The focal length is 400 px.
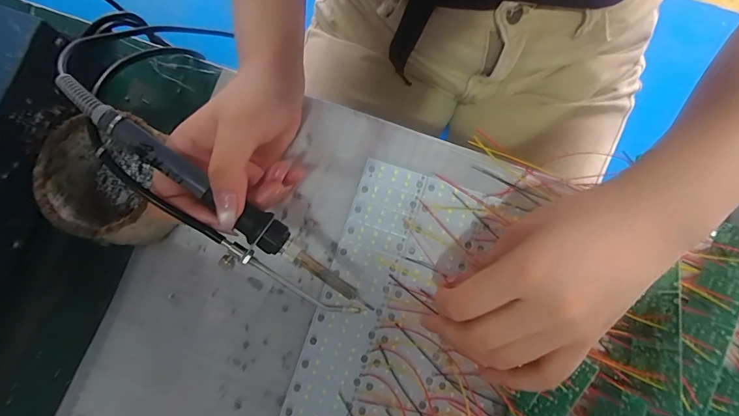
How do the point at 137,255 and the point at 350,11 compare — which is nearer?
the point at 137,255

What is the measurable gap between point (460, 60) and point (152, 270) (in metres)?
0.346

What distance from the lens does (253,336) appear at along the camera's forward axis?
279 mm

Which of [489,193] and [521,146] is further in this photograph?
[521,146]

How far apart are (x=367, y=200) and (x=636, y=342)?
0.645 feet

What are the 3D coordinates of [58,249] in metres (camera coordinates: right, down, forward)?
(-0.227, 0.030, 0.292)

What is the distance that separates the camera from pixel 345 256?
0.939ft

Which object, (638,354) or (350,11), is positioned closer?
(638,354)

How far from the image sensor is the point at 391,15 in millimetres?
402

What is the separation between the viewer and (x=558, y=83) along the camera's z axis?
1.414ft

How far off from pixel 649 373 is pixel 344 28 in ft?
1.444

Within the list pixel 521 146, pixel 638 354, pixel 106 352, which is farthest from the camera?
pixel 521 146

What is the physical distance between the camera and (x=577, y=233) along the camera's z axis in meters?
0.206

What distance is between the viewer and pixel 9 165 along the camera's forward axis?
257 millimetres

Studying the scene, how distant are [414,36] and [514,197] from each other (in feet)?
0.616

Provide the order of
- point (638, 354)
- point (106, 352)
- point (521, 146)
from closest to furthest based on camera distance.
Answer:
point (638, 354), point (106, 352), point (521, 146)

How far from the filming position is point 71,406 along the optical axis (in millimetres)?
272

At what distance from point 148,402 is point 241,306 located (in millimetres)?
86

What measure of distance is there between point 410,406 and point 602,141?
1.183 feet

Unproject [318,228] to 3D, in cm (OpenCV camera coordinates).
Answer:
(-3.7, 1.5, 29.2)

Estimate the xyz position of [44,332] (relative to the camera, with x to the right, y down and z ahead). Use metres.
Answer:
(-0.228, 0.087, 0.281)

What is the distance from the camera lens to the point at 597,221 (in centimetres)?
21.0

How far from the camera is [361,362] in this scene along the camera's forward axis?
273mm
